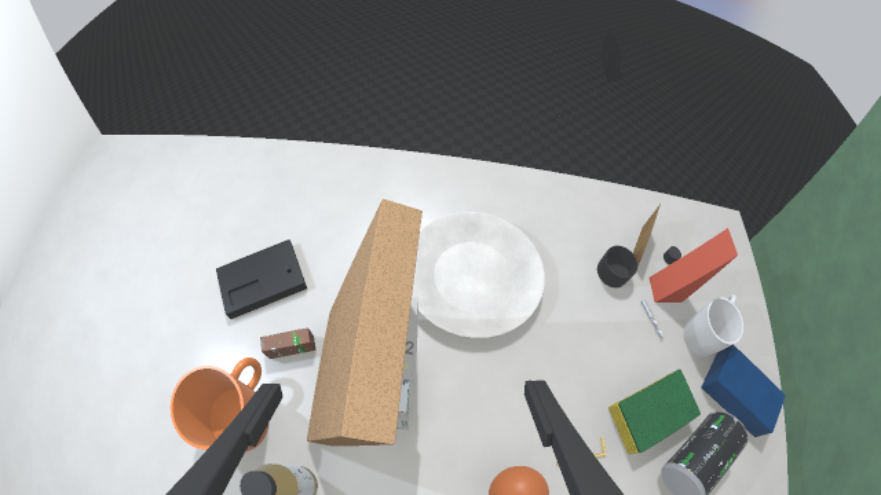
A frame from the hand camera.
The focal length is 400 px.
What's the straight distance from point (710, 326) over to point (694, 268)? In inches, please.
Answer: 3.4
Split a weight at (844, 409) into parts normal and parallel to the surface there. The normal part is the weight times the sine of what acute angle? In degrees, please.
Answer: 0
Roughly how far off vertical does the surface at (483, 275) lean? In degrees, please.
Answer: 90
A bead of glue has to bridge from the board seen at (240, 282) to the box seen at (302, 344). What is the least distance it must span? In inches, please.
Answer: 2.2
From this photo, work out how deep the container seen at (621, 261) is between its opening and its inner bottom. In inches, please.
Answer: 1.1
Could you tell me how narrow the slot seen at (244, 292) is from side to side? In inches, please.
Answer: 0.9
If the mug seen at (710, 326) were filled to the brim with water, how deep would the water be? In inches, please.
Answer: 2.4
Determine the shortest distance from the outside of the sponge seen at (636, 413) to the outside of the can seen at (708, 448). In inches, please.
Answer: 0.5
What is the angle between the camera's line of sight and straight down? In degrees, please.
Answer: 32
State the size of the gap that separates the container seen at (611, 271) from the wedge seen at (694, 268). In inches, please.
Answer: 1.5
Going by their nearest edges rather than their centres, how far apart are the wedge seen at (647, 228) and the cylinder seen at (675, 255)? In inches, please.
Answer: 1.4
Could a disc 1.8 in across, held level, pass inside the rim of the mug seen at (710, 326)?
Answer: Yes
